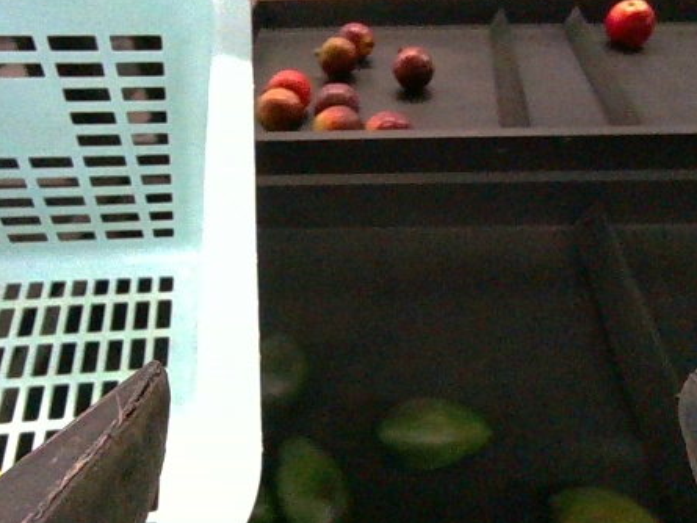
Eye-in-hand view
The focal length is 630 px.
(1) How far is it from the surface at column 44, row 79 over to the surface at column 111, row 199? Round it.
Solution: about 4in
(2) Find the distance between the surface at column 121, row 57 and the surface at column 24, row 58. Round it.
Solution: about 2in
(3) How far away from the viewer does the surface at column 39, row 256 sit? Round it.
Solution: about 17in
(4) depth check: the surface at column 24, row 58 vs the surface at column 3, row 398, which is farther
Solution: the surface at column 3, row 398
(5) checking depth order, the surface at column 44, row 79 or the surface at column 41, row 481 nearer the camera?
Solution: the surface at column 41, row 481
